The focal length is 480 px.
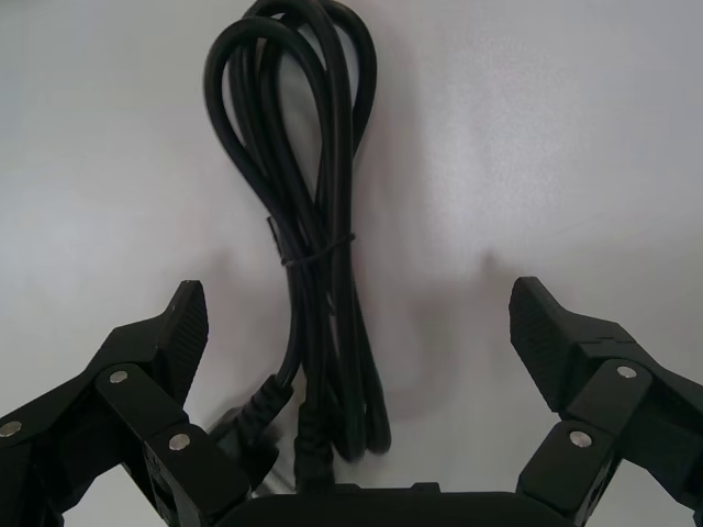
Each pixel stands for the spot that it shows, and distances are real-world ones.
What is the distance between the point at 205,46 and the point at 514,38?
0.377ft

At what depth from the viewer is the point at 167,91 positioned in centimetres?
18.0

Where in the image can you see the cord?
[316,220]

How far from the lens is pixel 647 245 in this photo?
0.195 meters

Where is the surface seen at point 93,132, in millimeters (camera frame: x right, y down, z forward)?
(-102, -52, 184)

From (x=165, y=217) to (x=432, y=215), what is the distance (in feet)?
0.350

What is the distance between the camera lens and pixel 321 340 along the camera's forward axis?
0.185 metres

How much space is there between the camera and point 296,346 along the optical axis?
18.7cm

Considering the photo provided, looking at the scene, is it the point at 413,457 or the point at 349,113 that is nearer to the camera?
the point at 349,113

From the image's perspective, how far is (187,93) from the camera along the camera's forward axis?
0.181 m

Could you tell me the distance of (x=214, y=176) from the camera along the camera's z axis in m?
0.187

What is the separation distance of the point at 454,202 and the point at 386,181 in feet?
0.091

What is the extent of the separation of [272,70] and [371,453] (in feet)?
0.535

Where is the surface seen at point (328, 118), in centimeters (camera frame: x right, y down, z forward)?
(-0.8, -5.1, 16.7)

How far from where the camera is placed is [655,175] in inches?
7.48

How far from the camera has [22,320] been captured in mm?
194
